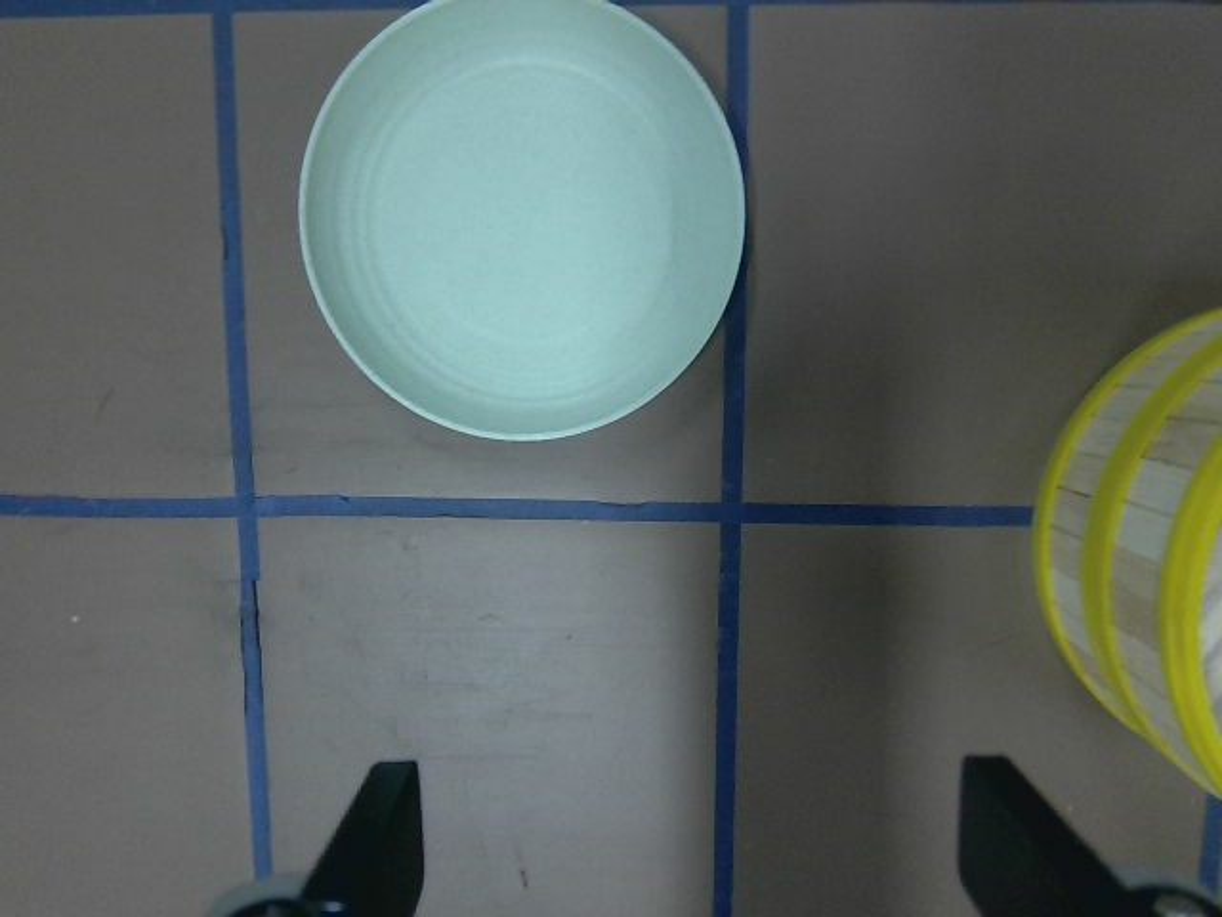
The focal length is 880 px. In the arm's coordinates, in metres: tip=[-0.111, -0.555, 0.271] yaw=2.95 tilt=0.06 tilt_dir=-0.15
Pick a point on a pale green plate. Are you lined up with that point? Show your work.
Pale green plate: pixel (524, 176)
Going straight down, the gripper lands at: (676, 517)
Gap right in the picture: about -0.070 m
Gap up in the picture: about 0.164 m
Picture right, in the arm's axes = (cos(yaw), sin(yaw)) = (cos(2.95), sin(2.95)) = (-0.982, 0.190)
Picture up, in the arm's axes = (-sin(yaw), cos(yaw)) = (-0.190, -0.982)
Move = gap right * picture right + gap up * picture up = -0.070 * (-0.982, 0.190) + 0.164 * (-0.190, -0.982) = (0.038, -0.174) m
Goal = tip + move = (-0.111, -0.555) + (0.038, -0.174) = (-0.073, -0.729) m
Distance to move = sqrt(0.038^2 + (-0.174)^2) = 0.178 m
Lined up (within 0.02 m)? 0.178 >= 0.02, so no
